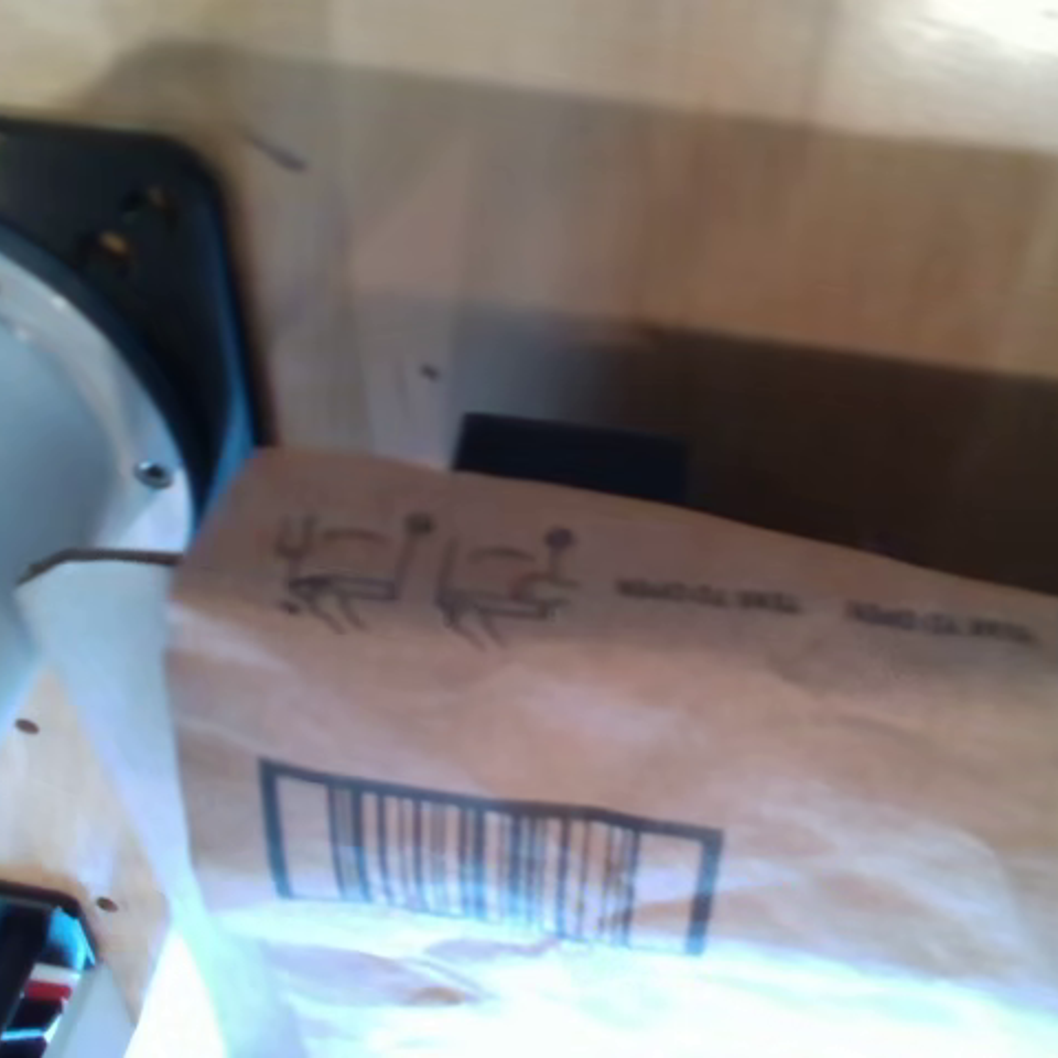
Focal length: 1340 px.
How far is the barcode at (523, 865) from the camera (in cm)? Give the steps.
Real size ≈ 7.4 cm
Endpoints: (264, 828), (712, 892)
Apparent size = √((712 - 264)² + (892 - 828)²) = 453 px
Distance = focal length · real size / apparent size = 1340 · 7.4 / 453 = 21.9 cm
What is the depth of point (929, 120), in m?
0.23
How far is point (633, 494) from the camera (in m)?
0.25
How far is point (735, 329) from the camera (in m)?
0.27
